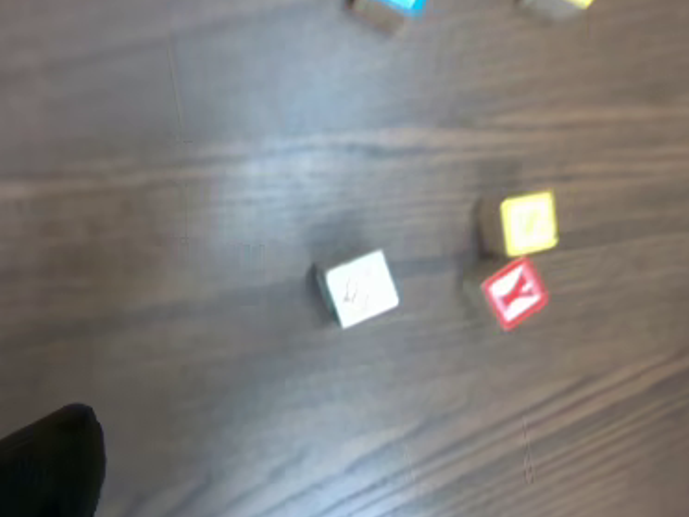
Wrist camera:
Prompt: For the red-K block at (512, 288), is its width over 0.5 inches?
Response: yes

